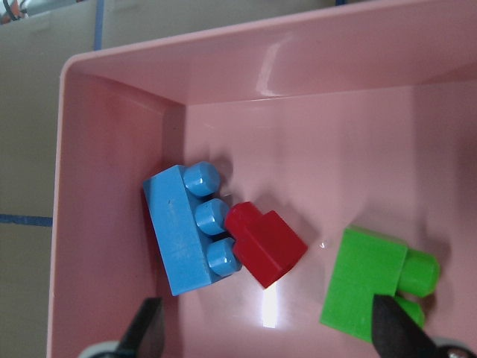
- Left or right: where is the block at x=188, y=220 relative to the jaws?
- Looks like left.
- Determine the axial distance between the fingertips and the block at x=188, y=220.
- 0.108 m or so.
- The block at x=188, y=220 relative to the end effector axis, up/down, as seen from the wrist camera?
- Nudge it 0.016 m up.
